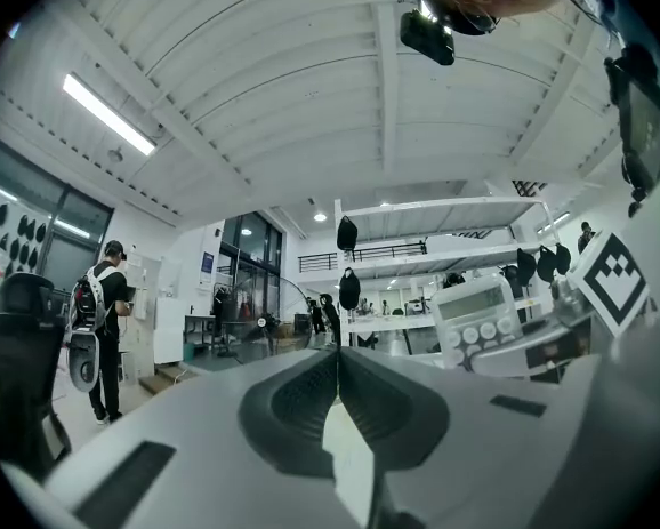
Prompt: Of the two, point 456,167 and point 402,264, which is closest to the camera?
Response: point 402,264

Prompt: closer one? point 225,255 / point 208,248
Response: point 208,248

Prompt: Please give distance of point 363,329 from point 225,255. (in feet) Digits only.
Response: 15.6

Prompt: distance from camera to point 373,179? (in feet) Digits only.
Response: 6.6

Prompt: Which one's nearer, point 226,272 or point 363,329?
Response: point 363,329

